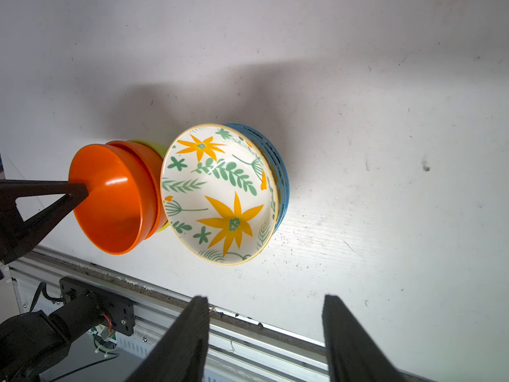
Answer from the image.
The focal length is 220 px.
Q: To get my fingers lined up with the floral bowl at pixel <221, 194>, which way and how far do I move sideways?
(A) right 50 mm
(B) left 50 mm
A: B
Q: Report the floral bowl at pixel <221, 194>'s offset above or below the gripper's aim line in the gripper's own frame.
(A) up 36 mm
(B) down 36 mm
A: B
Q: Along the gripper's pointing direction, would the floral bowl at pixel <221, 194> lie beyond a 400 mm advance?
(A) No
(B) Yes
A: A
